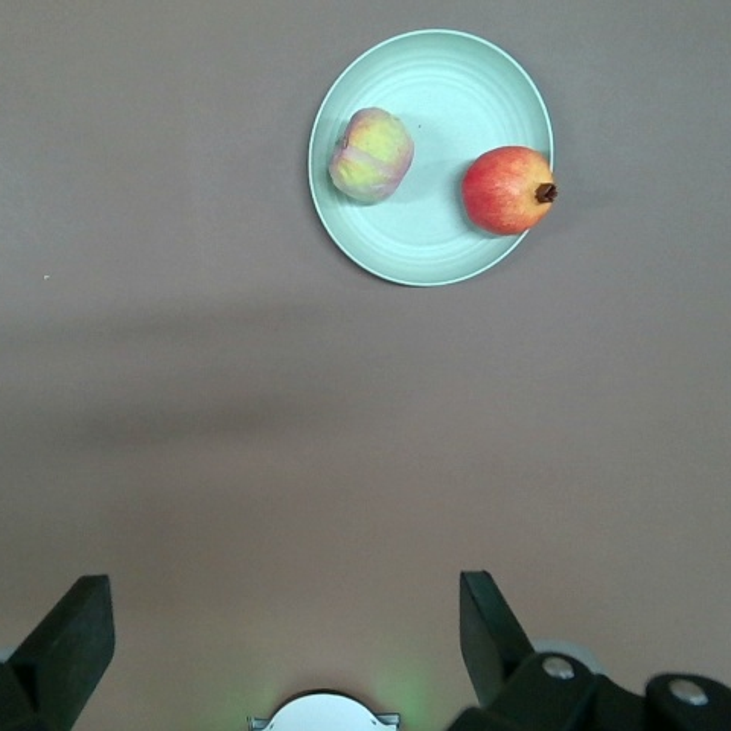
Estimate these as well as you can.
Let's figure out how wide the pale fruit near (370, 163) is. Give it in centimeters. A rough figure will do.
6 cm
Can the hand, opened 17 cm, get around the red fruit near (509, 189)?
yep
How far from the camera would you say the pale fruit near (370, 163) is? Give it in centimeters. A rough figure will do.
50 cm
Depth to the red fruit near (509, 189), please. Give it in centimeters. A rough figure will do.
49 cm
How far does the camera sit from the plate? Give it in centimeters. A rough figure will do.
54 cm
